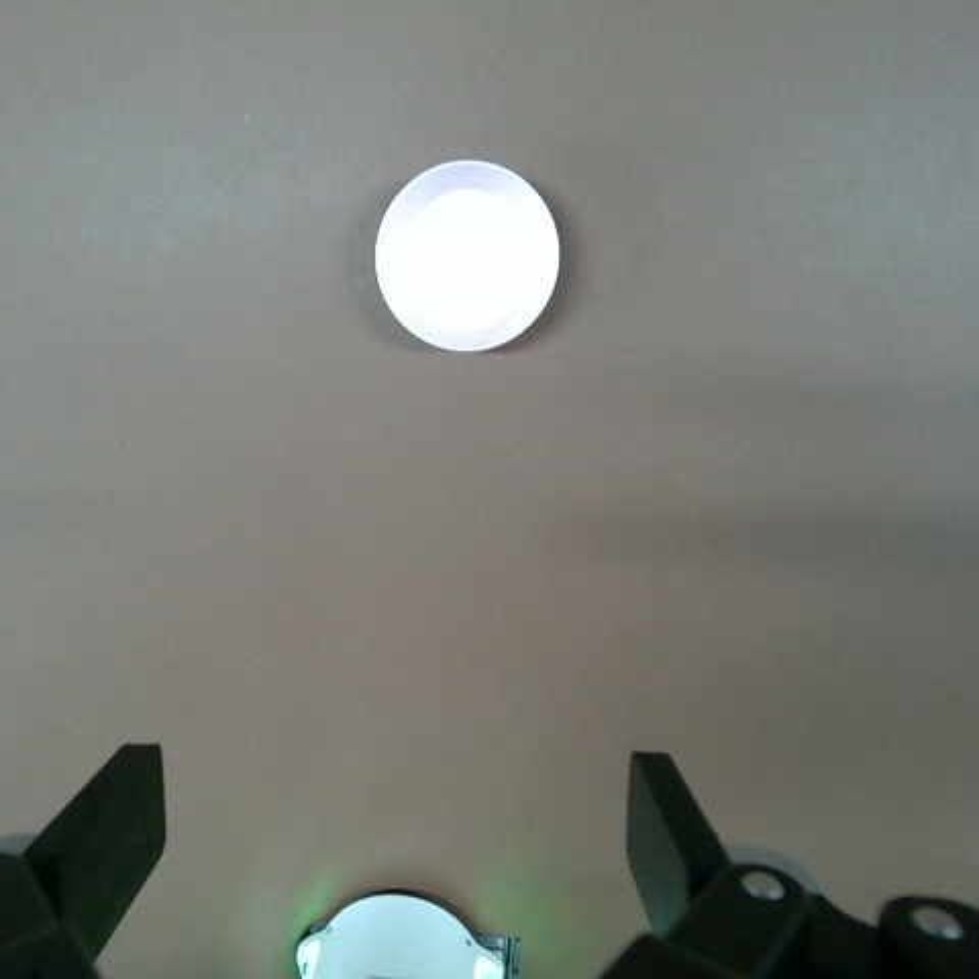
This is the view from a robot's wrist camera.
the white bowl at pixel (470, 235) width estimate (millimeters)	124
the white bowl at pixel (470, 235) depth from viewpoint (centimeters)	55
